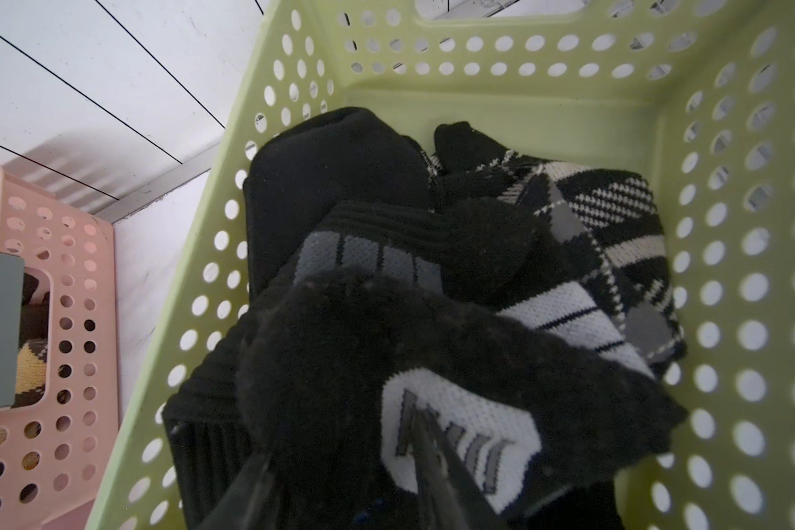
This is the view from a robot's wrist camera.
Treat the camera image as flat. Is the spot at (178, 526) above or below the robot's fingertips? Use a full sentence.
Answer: The spot at (178, 526) appears below the robot's fingertips in the camera image.
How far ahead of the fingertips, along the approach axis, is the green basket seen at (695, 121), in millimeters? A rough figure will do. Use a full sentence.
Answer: Projected onto the approach axis, the distance from the fingertips to the green basket comes to 92mm.
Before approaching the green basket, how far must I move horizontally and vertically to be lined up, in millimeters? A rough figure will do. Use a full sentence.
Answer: For a straight-on approach to the green basket, shift the end effector 158mm to the right and 77mm up.
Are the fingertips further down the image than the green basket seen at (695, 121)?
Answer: Yes.
